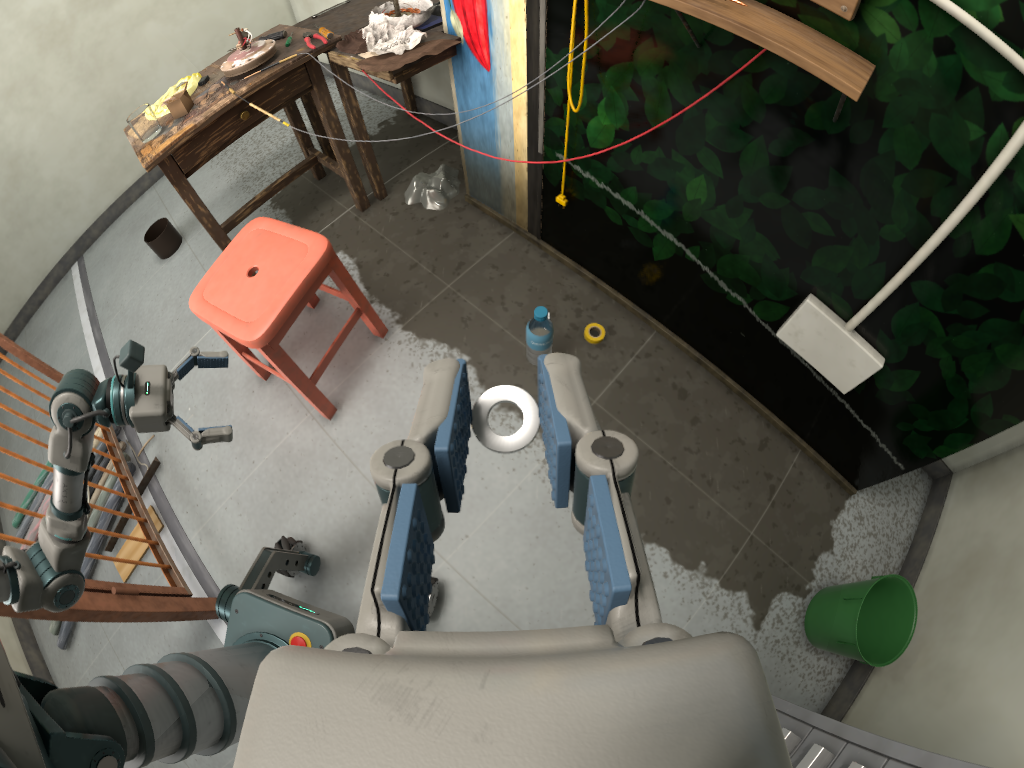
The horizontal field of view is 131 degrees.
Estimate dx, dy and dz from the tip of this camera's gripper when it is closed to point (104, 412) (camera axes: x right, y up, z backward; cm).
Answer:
(-47.0, -2.4, -23.1)

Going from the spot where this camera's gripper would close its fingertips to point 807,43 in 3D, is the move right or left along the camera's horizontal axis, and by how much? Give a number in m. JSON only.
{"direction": "right", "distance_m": 0.398}

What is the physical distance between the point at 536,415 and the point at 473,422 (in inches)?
0.85

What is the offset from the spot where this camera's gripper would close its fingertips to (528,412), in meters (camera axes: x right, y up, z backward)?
(0.008, -0.001, -0.017)

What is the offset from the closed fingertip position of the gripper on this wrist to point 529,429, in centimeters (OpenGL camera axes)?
(0.8, -0.6, -1.5)

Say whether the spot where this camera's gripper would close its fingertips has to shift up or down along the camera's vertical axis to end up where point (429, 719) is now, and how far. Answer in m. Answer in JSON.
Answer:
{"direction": "down", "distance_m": 0.030}

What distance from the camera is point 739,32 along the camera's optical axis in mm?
393

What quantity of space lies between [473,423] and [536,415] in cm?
2.2

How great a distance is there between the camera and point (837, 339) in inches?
31.42

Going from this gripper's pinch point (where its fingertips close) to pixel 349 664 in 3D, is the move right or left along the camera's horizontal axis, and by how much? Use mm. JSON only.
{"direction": "left", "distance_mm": 19}

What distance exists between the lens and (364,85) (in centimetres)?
196.8

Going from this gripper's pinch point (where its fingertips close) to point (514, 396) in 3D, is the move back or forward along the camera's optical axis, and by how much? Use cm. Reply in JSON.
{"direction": "forward", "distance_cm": 1.9}

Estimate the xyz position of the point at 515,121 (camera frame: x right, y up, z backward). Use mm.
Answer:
(10, 724, -1091)

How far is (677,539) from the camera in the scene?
1095 millimetres

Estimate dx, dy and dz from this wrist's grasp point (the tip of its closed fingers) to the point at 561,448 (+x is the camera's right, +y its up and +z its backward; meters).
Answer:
(0.014, -0.006, 0.030)

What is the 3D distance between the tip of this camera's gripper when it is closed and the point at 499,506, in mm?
1062

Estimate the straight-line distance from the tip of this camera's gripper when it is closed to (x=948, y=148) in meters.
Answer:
0.798

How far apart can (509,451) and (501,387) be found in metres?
0.023

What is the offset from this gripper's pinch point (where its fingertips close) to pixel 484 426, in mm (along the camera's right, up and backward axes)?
(-7, -5, -16)

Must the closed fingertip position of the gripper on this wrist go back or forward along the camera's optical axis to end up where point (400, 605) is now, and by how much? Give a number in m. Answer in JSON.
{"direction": "back", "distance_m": 0.063}
